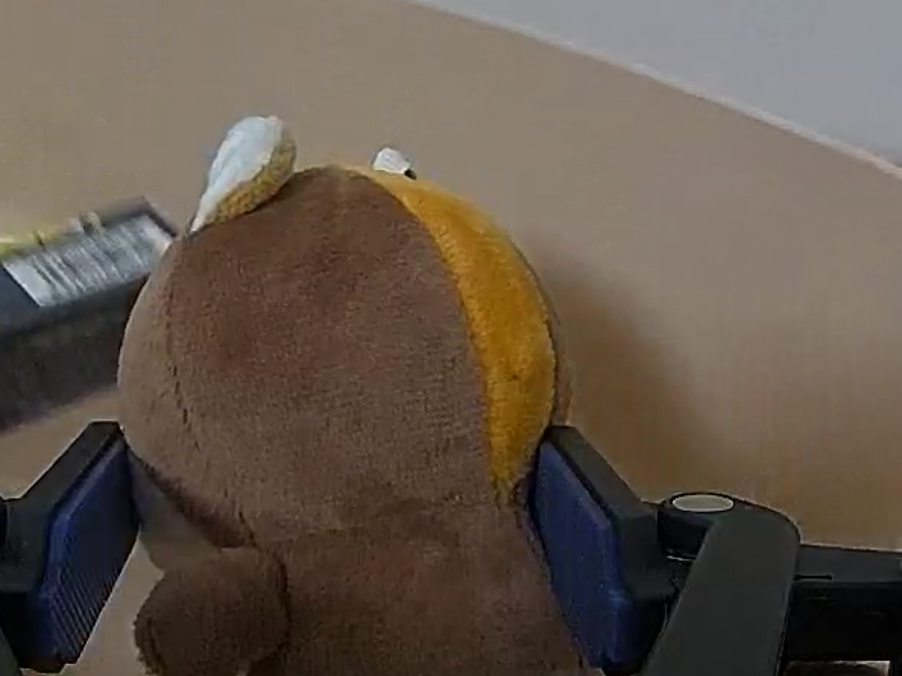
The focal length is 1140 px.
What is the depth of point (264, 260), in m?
0.134
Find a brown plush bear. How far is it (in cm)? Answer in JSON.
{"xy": [339, 362], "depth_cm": 12.9}
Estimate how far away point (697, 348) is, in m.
0.244
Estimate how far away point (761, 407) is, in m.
0.241
